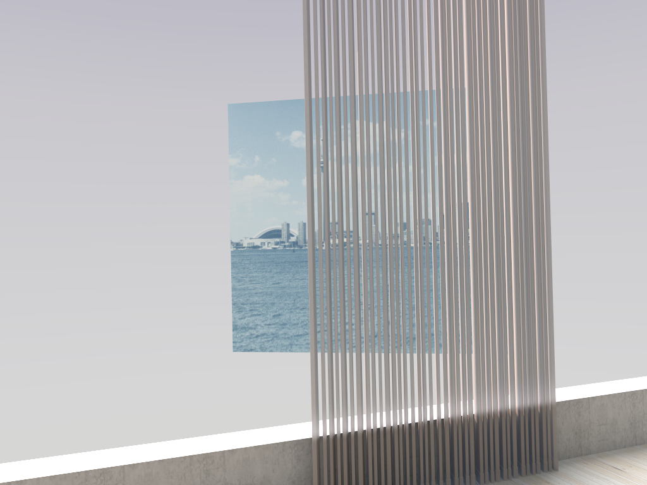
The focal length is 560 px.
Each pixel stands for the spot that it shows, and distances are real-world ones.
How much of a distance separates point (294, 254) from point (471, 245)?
3031cm

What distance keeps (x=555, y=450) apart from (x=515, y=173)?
1191mm

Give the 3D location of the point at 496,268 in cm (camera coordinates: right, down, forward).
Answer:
(72, 11, 232)

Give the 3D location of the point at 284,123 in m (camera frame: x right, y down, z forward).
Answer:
(-2.27, -6.95, 32.69)

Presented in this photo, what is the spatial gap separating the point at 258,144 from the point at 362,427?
31.7 metres

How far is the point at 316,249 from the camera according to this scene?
3231cm

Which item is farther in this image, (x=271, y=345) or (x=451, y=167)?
(x=271, y=345)

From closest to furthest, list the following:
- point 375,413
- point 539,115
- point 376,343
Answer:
point 375,413 < point 539,115 < point 376,343

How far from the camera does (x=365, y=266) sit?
2094mm

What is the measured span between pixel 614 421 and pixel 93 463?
2.25 metres

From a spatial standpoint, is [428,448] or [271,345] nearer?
[428,448]

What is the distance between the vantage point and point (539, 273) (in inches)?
93.6

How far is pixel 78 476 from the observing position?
5.94ft

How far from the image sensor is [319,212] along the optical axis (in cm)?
204

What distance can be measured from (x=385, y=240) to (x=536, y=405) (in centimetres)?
98

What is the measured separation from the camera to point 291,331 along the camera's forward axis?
3248cm

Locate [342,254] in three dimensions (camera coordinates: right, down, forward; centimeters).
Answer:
(7, 5, 208)

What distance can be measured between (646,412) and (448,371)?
1155 millimetres

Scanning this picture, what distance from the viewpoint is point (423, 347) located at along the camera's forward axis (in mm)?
2176

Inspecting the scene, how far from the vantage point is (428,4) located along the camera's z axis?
7.27 feet

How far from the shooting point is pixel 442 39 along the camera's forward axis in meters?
2.25

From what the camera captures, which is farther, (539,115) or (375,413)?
(539,115)

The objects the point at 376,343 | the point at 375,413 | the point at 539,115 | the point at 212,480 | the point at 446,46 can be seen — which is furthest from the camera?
the point at 376,343
